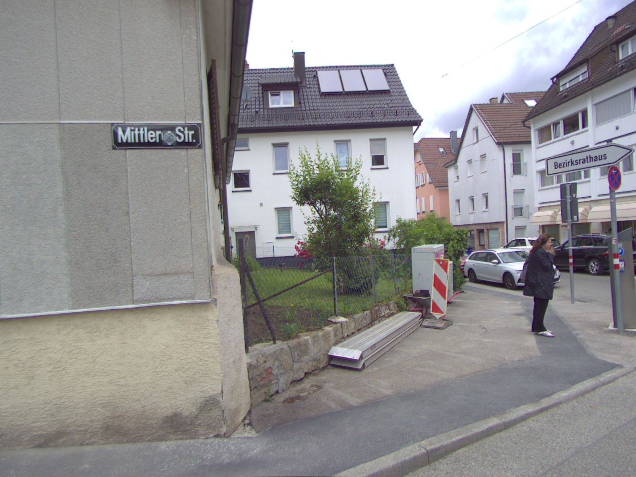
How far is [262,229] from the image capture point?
18.7m

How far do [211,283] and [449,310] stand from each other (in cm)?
734

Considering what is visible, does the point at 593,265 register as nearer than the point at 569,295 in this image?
No

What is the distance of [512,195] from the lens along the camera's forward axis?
32.8 meters

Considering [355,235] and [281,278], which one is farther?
[281,278]

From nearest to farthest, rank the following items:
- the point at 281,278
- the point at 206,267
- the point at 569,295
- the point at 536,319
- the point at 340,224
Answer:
the point at 206,267, the point at 536,319, the point at 340,224, the point at 281,278, the point at 569,295

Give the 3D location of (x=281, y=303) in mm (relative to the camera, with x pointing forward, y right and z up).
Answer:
(6268, -591, -1000)

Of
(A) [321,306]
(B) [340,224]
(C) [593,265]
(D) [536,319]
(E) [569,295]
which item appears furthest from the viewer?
(C) [593,265]

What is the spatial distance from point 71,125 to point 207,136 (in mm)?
1704

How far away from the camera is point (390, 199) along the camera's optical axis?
19.4 m

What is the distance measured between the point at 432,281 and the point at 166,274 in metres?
6.09

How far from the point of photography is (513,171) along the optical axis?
3258 centimetres

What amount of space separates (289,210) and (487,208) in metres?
21.6

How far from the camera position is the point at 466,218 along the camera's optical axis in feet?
123

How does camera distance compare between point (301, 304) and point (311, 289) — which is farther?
point (311, 289)

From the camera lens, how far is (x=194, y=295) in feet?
9.06

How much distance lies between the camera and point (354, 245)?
7960 millimetres

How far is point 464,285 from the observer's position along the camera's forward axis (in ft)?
50.5

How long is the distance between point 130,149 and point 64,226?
2.21 ft

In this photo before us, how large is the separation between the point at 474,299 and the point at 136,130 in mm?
10647

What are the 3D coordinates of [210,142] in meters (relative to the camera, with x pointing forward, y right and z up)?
(4.23, -1.17, 1.00)

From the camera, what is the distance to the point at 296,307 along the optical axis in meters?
6.01

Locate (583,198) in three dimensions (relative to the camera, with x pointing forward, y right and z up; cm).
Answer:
(2348, 1543, 221)
